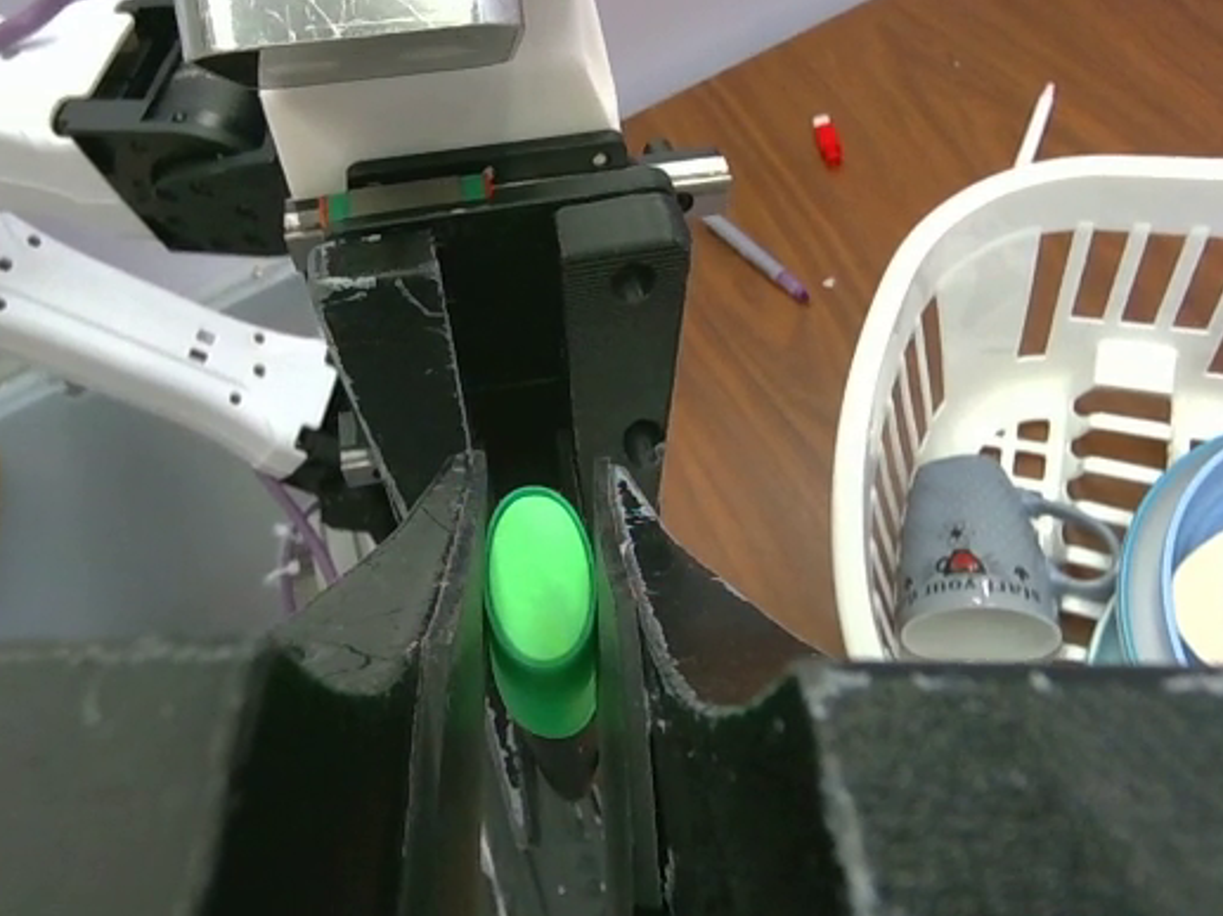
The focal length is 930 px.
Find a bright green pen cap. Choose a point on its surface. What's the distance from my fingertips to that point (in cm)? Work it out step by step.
Where the fingertips would meet: pixel (542, 481), depth ≈ 14.9 cm
Bright green pen cap: pixel (540, 590), depth ≈ 11.8 cm
Forward = object depth - fingertip depth = 11.8 - 14.9 = -3.1 cm
Right of the fingertips ≈ 0.0 cm
Down from the fingertips ≈ 1.0 cm
Straight-line distance = √(forward² + right² + down²) = √((-3.1)² + 0.0² + 1.0²) = 3.3 cm
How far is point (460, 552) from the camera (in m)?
0.102
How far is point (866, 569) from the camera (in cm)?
35.2
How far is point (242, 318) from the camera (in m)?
0.747
